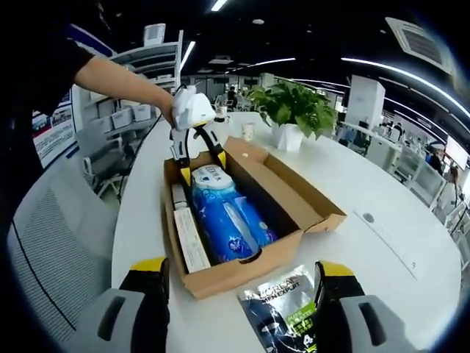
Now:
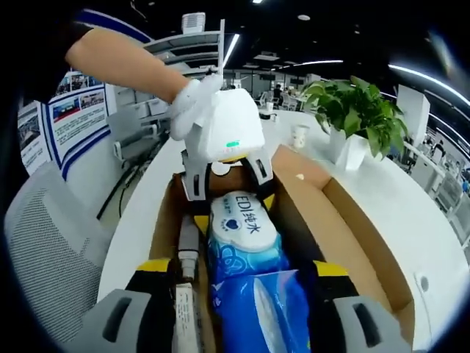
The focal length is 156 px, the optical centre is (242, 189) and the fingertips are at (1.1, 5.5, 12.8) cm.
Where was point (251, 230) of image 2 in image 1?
[217, 179]
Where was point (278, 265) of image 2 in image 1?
[235, 195]
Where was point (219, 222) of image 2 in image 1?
[198, 179]
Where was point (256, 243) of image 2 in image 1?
[220, 184]
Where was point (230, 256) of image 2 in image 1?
[208, 193]
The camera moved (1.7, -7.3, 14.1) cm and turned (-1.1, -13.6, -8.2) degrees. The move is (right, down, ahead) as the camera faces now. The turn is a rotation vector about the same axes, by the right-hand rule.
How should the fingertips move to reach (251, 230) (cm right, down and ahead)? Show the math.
In image 1: (217, 179)
Lens distortion: small
With the camera's turn undone = (217, 179) rotated by (1.1, 13.6, 8.2) degrees = (256, 175)
Shift in y = 175 - 230 = -55 px
Pixels from centre = 175 - 189 = -14 px
Depth = (focal length * move down - pixels from centre * move ahead) / shift = (156 * (-7.3) - (-14) * 14.1) / (-55) = (-1138.8 - (-197.4)) / (-55) = -941.4 / (-55) = 17.1 cm
Right of the camera = (x - centre x) * depth / focal length = (251 - 242) * 17.1 / 156 = 1.0 cm
Down from the camera = (y - centre y) * depth / focal length = (230 - 189) * 17.1 / 156 = 4.5 cm
From the fingertips = (right, down, depth) - fingertips = (1.0, 4.5, 17.1) - (1.1, 5.5, 12.8) = (-0.1, -1.0, 4.3) cm
Between the fingers? no
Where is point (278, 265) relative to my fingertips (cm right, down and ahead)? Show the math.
In image 1: (235, 195)
Lens distortion: too large to triangulate
Depth ≈ 15.0 cm
Right of the camera ≈ 3.9 cm
Down from the camera ≈ 8.1 cm
From the fingertips = (right, down, depth) - fingertips = (3.9, 8.1, 15.0) - (1.1, 5.5, 12.8) = (2.8, 2.6, 2.2) cm
Between the fingers? no
